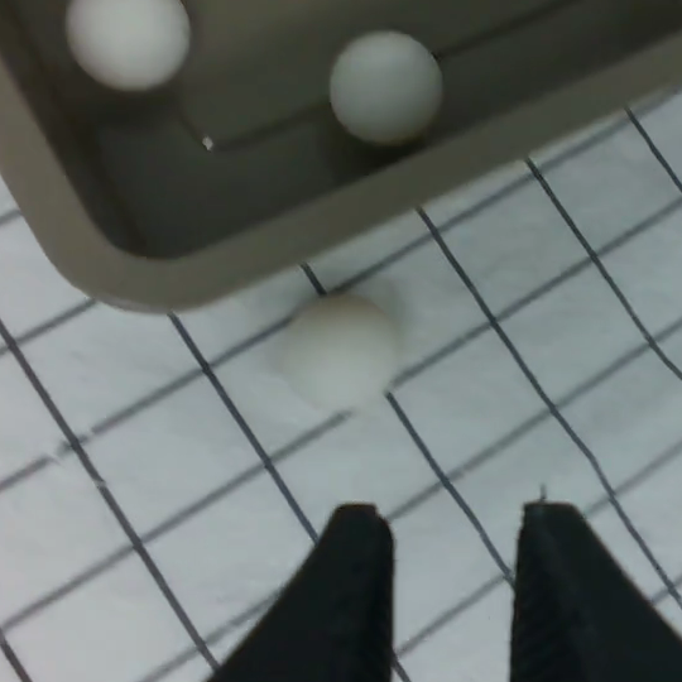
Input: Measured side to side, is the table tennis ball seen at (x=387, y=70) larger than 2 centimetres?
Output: yep
